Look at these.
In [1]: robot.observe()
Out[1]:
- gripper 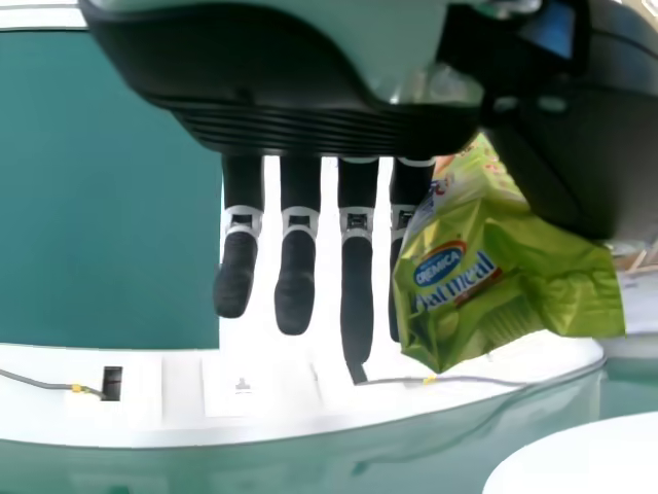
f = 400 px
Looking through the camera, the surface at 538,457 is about 25.0 cm away.
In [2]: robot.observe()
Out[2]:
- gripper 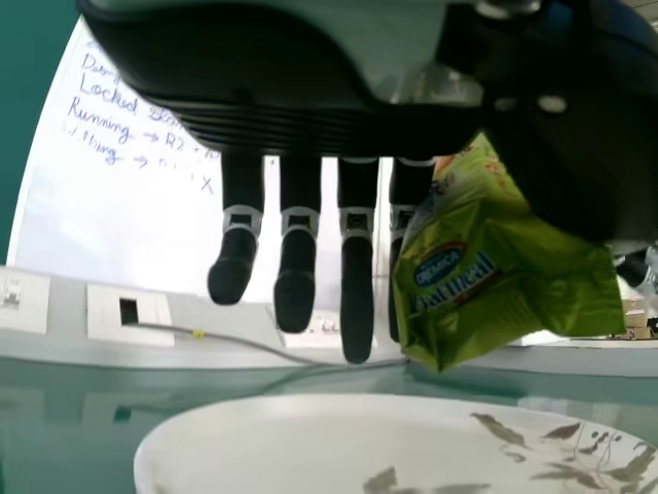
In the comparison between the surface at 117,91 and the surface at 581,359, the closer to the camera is the surface at 117,91.
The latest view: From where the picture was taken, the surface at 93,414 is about 23.1 cm away.
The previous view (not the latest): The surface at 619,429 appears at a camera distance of 25.8 cm.
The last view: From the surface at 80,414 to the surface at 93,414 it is 0.9 cm.
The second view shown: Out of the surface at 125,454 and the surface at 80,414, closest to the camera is the surface at 125,454.
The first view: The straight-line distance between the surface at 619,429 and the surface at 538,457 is 8.5 cm.
